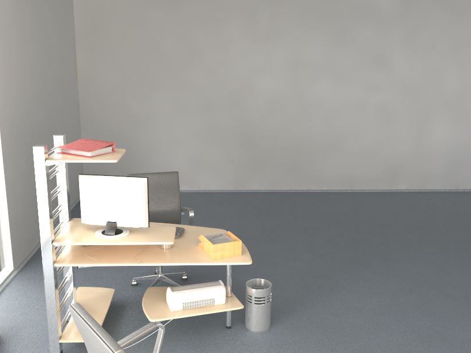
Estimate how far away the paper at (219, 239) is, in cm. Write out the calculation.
Endpoints: (205, 236), (234, 241)
Actual size ~ 22.2 cm
Size in pixels = sqrt((234 - 205)**2 + (241 - 236)**2) = 29 px
Focal length ~ 510 px
Depth = focal length * actual size / size in pixels = 510 * 22.2 / 29 = 390.4 cm
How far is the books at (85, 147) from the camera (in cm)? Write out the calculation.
Endpoints: (62, 145), (114, 151)
Actual size ~ 37.6 cm
Size in pixels = sqrt((114 - 62)**2 + (151 - 145)**2) = 52 px
Depth = focal length * actual size / size in pixels = 510 * 37.6 / 52 = 368.8 cm
